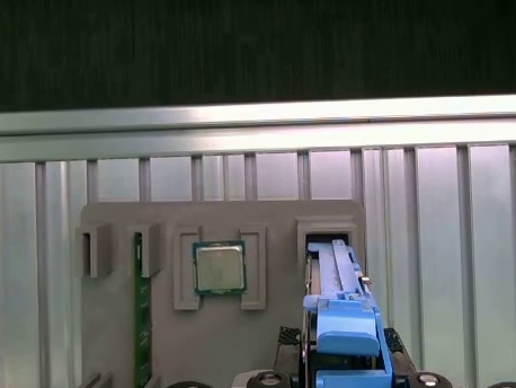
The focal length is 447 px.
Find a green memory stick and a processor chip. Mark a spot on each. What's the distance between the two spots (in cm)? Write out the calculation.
Green memory stick: at (141, 316), depth ≈ 30.6 cm
Processor chip: at (221, 267), depth ≈ 31.1 cm
Gap across the image ≈ 6.3 cm
Depth gap = 31.1 - 30.6 = 0.5 cm
Straight-line distance = √(gap across the image² + depth gap²) = √(6.3² + 0.5²) = 6.3 cm
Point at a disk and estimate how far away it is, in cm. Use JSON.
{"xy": [346, 338], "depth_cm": 12.5}
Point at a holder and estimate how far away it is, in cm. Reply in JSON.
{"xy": [277, 218], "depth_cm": 32.3}
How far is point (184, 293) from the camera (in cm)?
31.4
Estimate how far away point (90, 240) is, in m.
0.307
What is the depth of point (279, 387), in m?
0.106
